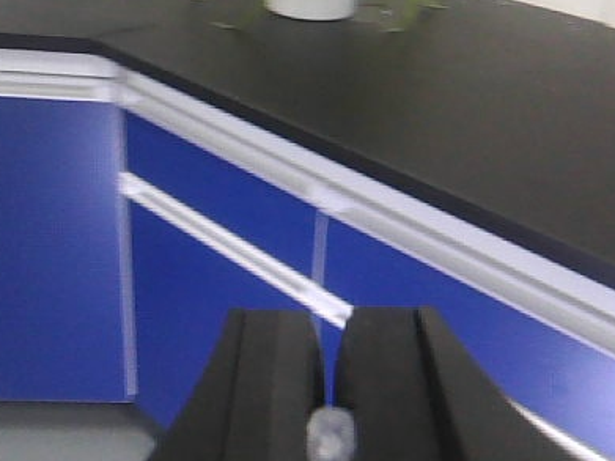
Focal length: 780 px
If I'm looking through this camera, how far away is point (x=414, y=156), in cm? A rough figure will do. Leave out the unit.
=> 81
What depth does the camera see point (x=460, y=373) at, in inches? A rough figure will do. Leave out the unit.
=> 4
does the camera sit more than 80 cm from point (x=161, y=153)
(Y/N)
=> Y
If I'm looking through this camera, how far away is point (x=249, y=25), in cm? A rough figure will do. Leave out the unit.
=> 116
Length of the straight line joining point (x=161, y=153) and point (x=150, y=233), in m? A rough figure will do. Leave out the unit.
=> 0.15
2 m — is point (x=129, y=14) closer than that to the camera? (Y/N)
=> Y
